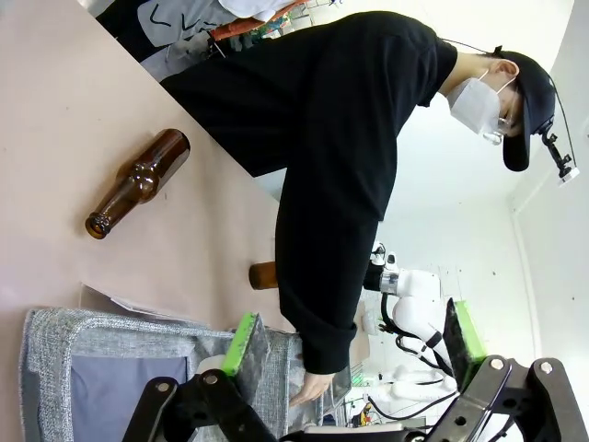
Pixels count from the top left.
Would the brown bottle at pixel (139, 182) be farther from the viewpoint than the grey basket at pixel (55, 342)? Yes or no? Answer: yes
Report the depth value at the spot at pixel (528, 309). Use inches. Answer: 112.5
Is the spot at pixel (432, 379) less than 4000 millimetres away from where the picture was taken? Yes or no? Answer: yes
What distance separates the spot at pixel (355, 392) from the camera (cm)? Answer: 192.7
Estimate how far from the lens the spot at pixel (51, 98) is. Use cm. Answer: 26.5
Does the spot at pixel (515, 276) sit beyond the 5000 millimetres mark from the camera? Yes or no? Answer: no
